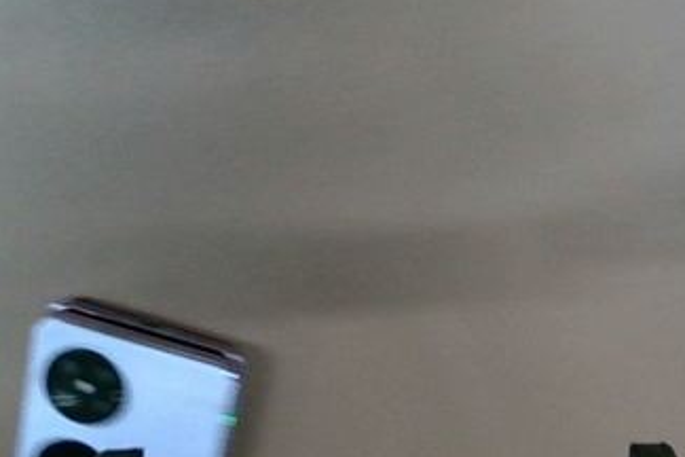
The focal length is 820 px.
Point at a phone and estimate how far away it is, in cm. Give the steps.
Location: (115, 375)
Opposite edges: (23, 391), (229, 449)
Apparent size = √((229 - 23)² + (449 - 391)²) = 214 px
Physical size ≈ 7.8 cm
Distance = focal length · physical size / apparent size = 820 · 7.8 / 214 = 29.9 cm
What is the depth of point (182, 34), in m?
0.270
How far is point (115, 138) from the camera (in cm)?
28.3
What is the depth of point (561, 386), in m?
0.297
